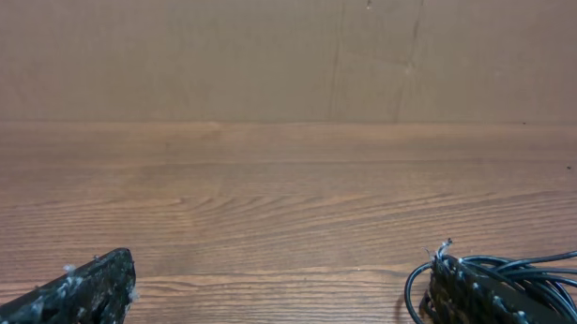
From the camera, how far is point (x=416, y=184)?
44.6 centimetres
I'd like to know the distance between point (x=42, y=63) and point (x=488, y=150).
81.4 centimetres
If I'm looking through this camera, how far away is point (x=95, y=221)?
35.0 centimetres
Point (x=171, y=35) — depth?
52.9 centimetres
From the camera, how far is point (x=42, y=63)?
53.2 centimetres
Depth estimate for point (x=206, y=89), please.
58.0 centimetres
